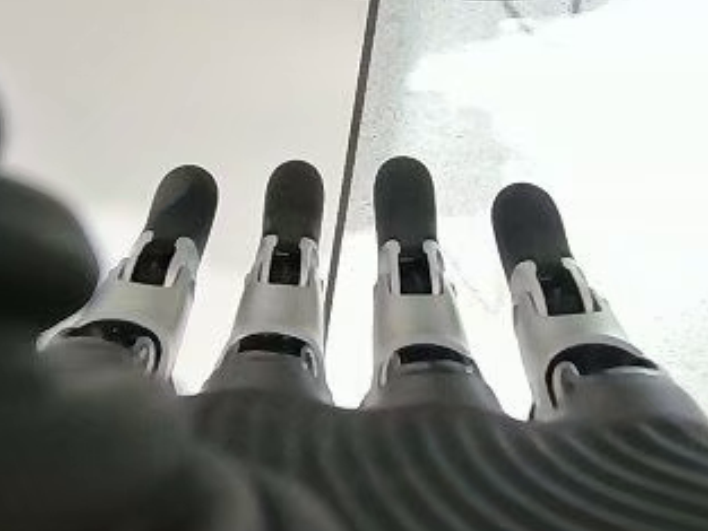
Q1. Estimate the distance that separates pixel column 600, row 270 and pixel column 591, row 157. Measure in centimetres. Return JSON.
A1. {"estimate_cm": 9.0}

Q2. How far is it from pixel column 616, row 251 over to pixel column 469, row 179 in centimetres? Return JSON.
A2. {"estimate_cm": 12.3}

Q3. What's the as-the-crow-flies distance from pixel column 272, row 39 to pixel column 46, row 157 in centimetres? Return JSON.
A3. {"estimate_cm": 15.7}

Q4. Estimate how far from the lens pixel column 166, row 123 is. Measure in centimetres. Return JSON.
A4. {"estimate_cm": 26.2}

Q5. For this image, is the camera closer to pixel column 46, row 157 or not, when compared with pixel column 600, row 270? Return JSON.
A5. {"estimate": true}

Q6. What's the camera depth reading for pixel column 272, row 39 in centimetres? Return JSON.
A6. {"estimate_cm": 32.8}

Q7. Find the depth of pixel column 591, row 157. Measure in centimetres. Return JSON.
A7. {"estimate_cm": 51.9}

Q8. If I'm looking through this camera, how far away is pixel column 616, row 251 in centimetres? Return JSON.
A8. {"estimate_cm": 53.6}

